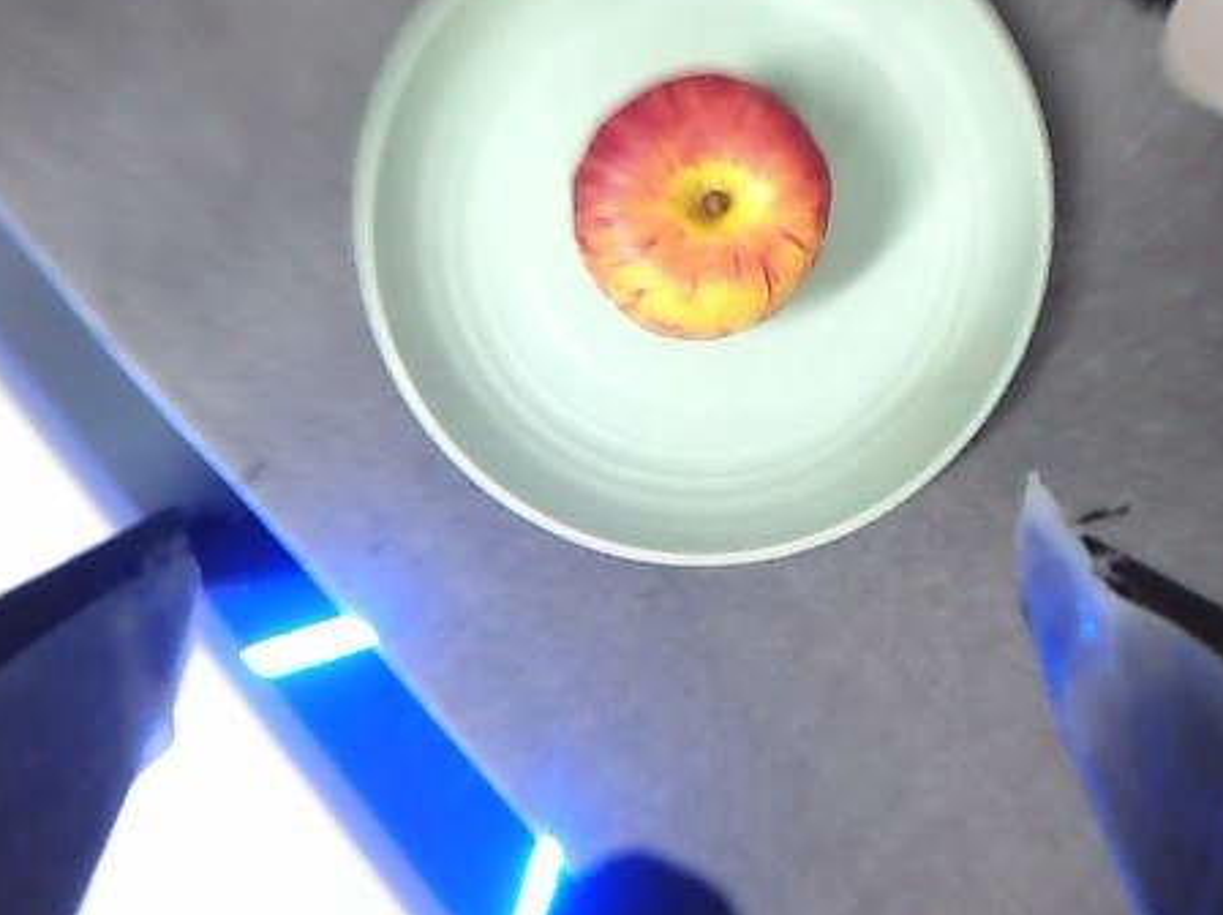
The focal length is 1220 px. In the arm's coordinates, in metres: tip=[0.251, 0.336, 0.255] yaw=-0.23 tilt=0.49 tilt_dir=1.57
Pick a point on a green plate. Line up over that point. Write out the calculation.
Green plate: pixel (769, 439)
Where the gripper would land: (702, 477)
Gap right in the image ≈ 0.019 m
Gap up in the image ≈ 0.011 m
Image right, in the arm's axes = (cos(yaw), sin(yaw)) = (cos(-0.23), sin(-0.23)) = (0.974, -0.228)
Image up, in the arm's axes = (-sin(yaw), cos(yaw)) = (0.228, 0.974)
Move = gap right × image right + gap up × image up = 0.019 × (0.974, -0.228) + 0.011 × (0.228, 0.974) = (0.021, 0.006) m
Target = tip + move = (0.251, 0.336) + (0.021, 0.006) = (0.272, 0.342) m
Length of the move = √(0.021² + 0.006²) = 0.022 m
Lined up before moving (within 0.02 m)? 0.022 ≥ 0.02, so no
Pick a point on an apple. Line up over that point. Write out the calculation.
Apple: pixel (701, 186)
Where the gripper would land: (702, 477)
Gap right in the image ≈ 0.001 m
Gap up in the image ≈ 0.074 m
Image right, in the arm's axes = (cos(yaw), sin(yaw)) = (cos(-0.23), sin(-0.23)) = (0.974, -0.228)
Image up, in the arm's axes = (-sin(yaw), cos(yaw)) = (0.228, 0.974)
Move = gap right × image right + gap up × image up = 0.001 × (0.974, -0.228) + 0.074 × (0.228, 0.974) = (0.018, 0.072) m
Target = tip + move = (0.251, 0.336) + (0.018, 0.072) = (0.269, 0.408) m
Length of the move = √(0.018² + 0.072²) = 0.074 m
Lined up before moving (within 0.02 m)? 0.074 ≥ 0.02, so no
